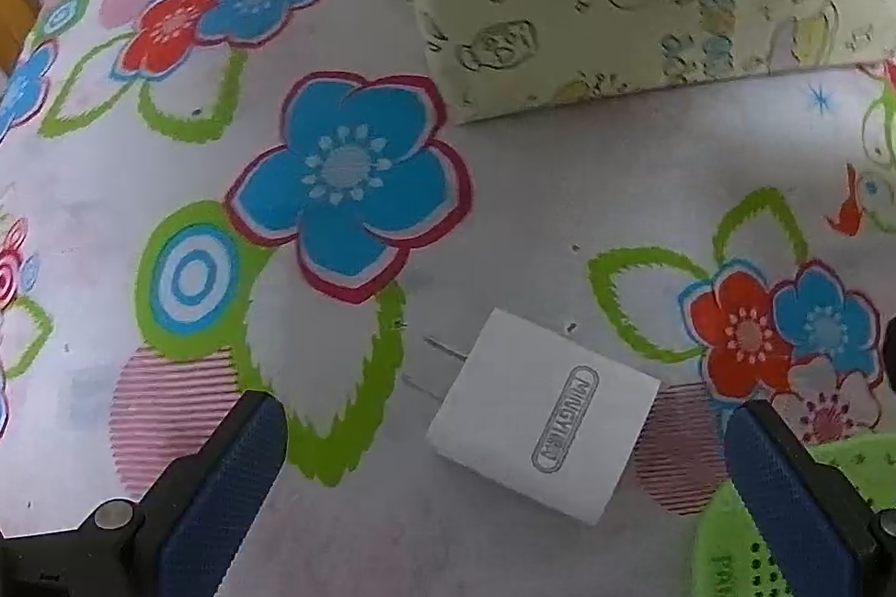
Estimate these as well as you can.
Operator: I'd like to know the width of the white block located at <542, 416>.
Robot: About 1.8 in
